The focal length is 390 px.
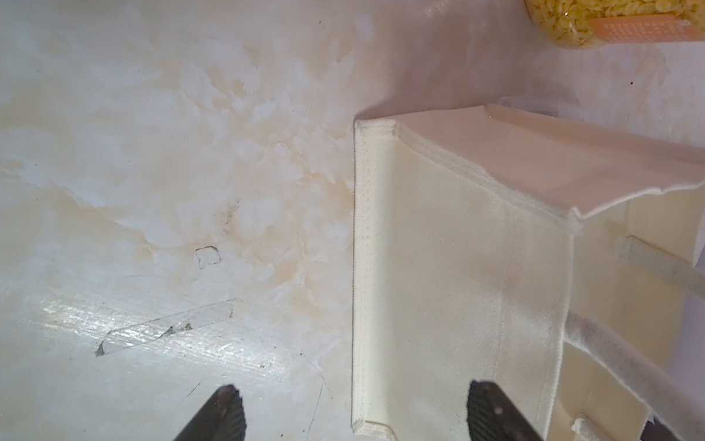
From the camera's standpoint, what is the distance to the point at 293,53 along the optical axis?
0.695 ft

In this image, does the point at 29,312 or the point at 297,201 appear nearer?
the point at 29,312

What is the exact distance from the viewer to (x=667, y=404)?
0.12 meters

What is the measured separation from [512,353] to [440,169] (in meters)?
0.09

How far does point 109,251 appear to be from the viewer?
0.629ft

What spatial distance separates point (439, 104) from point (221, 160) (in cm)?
15.9

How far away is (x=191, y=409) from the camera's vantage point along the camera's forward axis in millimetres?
242

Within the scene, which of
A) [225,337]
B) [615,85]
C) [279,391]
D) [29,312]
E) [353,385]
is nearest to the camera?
[29,312]

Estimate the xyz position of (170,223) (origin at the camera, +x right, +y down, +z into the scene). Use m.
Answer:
(-0.095, 0.001, 0.203)

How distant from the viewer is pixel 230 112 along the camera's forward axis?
7.98 inches

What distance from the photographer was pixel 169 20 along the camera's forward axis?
17.6cm

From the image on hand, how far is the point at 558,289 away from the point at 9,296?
232 mm

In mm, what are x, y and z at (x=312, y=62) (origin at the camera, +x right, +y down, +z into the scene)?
(-23, -86, 219)

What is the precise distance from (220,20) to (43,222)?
0.12 m

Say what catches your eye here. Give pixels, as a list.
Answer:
- canvas bag [454, 279]

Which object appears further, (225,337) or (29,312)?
(225,337)

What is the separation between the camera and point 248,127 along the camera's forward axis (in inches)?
8.28

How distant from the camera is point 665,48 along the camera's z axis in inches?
17.33
